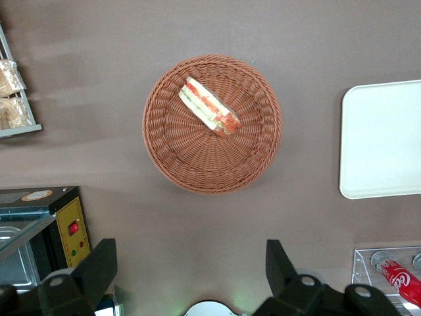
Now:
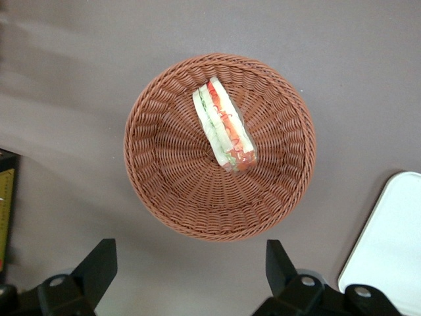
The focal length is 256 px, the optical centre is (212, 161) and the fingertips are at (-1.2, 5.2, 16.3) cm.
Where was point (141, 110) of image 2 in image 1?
[149, 119]
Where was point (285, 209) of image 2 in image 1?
[273, 147]
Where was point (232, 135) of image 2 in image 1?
[213, 108]
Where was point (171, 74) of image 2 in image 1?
[159, 86]
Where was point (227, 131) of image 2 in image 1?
[209, 107]
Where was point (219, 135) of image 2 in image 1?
[205, 112]
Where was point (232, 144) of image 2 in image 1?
[215, 113]
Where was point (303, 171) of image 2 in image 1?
[274, 116]
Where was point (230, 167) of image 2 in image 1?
[221, 130]
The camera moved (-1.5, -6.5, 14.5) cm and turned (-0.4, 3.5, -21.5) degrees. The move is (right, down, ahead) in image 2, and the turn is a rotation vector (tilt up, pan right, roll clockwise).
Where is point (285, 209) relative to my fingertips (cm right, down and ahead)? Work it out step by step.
In image 1: (273, 147)
Lens distortion: small
Without the rotation = (273, 147) rotated by (0.4, -3.5, 21.5) degrees = (258, 166)
Disparity in y = 166 - 209 = -43 px
Pixels from centre = 166 - 161 = 5 px
Depth = (focal length * move down - pixels from centre * move ahead) / disparity = (256 * (-6.5) - 5 * 14.5) / (-43) = (-1664 - 72.5) / (-43) = -1736.5 / (-43) = 40.4 cm
Right of the camera = (x - centre x) * depth / focal length = (285 - 212) * 40.4 / 256 = 11.5 cm
Down from the camera = (y - centre y) * depth / focal length = (209 - 161) * 40.4 / 256 = 7.6 cm
Offset = (right, down, depth) - fingertips = (11.5, 7.6, 40.4) - (-1.2, 5.2, 16.3) = (12.7, 2.4, 24.1) cm
Between the fingers? no
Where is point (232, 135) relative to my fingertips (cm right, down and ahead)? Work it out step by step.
In image 1: (213, 108)
Lens distortion: small
Without the rotation = (213, 108) rotated by (0.4, -3.5, 21.5) degrees = (217, 107)
Disparity in y = 107 - 135 = -28 px
Pixels from centre = 107 - 161 = -54 px
Depth = (focal length * move down - pixels from centre * move ahead) / disparity = (256 * (-6.5) - (-54) * 14.5) / (-28) = (-1664 - (-783)) / (-28) = -881 / (-28) = 31.5 cm
Right of the camera = (x - centre x) * depth / focal length = (232 - 212) * 31.5 / 256 = 2.5 cm
Down from the camera = (y - centre y) * depth / focal length = (135 - 161) * 31.5 / 256 = -3.2 cm
Offset = (right, down, depth) - fingertips = (2.5, -3.2, 31.5) - (-1.2, 5.2, 16.3) = (3.7, -8.4, 15.2) cm
Between the fingers? no
